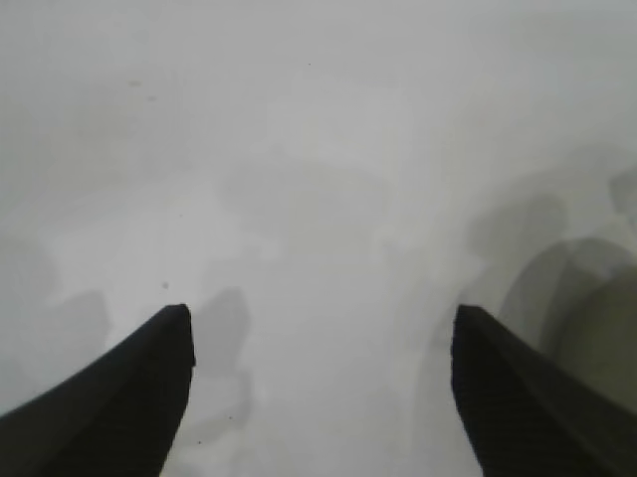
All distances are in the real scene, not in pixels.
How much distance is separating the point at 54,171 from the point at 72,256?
0.04 metres

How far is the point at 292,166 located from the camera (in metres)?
0.29

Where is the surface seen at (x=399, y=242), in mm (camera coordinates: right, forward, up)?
(45, 308, -11)

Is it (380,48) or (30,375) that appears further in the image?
(380,48)

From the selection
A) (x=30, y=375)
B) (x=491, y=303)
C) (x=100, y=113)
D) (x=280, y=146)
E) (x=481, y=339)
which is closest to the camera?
(x=481, y=339)

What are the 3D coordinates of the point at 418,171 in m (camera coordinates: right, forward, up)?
(0.059, 0.326, 0.034)

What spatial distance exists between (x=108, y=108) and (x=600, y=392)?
317 millimetres

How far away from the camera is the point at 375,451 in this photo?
0.904 ft

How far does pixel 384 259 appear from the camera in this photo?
301 mm

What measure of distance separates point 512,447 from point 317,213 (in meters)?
0.20

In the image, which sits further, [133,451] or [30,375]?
[30,375]

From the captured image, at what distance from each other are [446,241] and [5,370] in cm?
23.9

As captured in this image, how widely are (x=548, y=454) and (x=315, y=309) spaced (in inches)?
7.93

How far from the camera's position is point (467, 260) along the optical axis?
32.7cm

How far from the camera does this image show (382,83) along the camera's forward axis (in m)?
0.33

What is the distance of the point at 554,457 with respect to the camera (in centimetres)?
7.6

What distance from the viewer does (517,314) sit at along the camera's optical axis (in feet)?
1.09

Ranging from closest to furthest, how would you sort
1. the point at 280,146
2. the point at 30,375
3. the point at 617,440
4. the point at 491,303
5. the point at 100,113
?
the point at 617,440 < the point at 30,375 < the point at 100,113 < the point at 280,146 < the point at 491,303

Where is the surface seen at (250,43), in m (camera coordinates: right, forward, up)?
(-0.042, 0.291, 0.103)

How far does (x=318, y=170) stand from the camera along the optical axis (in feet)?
0.96

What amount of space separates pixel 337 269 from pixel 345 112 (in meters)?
0.10

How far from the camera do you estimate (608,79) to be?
423mm

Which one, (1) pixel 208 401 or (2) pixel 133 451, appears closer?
(2) pixel 133 451
